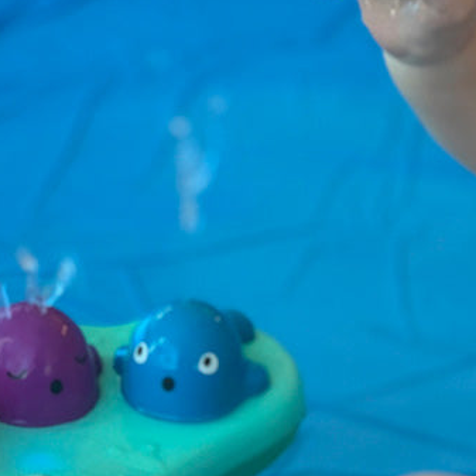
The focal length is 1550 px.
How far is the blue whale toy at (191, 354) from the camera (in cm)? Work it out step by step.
Endpoints: (114, 369), (265, 369)
Physical size ≈ 9.6 cm
Size in the image = 265 - 114 = 151 px
Depth = focal length × physical size / size in the image = 1550 × 9.6 / 151 = 98.5 cm
